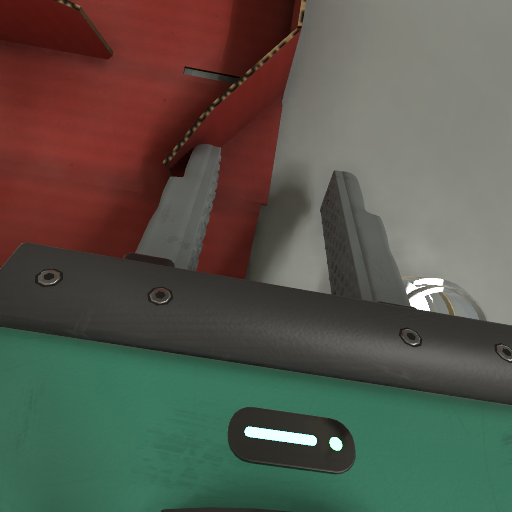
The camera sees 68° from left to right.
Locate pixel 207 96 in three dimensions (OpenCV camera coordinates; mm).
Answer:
(-23, -76, 182)

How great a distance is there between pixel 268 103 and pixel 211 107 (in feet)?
0.169

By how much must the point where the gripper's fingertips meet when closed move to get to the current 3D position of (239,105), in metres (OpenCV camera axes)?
(-0.014, -0.027, -0.010)

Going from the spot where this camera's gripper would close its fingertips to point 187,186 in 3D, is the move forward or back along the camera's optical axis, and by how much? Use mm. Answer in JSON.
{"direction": "back", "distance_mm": 36}

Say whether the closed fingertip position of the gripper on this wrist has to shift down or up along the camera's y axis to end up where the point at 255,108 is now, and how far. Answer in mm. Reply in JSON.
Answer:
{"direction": "up", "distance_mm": 33}

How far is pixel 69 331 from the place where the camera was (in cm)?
6.4

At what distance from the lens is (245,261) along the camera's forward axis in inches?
7.12

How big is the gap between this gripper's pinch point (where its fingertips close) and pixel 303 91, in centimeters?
5.7

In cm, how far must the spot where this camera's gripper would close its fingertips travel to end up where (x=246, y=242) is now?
3.5

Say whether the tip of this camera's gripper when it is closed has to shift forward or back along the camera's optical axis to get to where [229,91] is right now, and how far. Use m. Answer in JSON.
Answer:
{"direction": "back", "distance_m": 0.026}

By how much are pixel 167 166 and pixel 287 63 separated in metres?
0.063

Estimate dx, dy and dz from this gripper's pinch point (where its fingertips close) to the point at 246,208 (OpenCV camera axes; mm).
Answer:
(-12, 10, 20)

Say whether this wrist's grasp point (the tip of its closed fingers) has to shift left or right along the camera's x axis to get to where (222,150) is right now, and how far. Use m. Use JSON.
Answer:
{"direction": "left", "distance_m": 0.023}

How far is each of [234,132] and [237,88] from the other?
0.134 ft

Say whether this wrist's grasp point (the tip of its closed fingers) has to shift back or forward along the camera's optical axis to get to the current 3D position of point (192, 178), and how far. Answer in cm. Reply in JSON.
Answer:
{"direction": "back", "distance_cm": 3.2}

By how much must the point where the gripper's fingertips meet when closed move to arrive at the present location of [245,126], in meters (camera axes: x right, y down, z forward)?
(-0.012, -0.029, 0.020)

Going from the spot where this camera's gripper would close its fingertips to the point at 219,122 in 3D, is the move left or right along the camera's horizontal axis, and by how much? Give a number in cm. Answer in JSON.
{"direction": "left", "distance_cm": 2.2}

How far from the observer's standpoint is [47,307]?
66mm

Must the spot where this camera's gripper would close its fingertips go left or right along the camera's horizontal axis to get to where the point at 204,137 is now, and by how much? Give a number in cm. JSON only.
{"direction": "left", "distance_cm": 2.8}

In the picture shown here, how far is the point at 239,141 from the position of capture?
0.182m
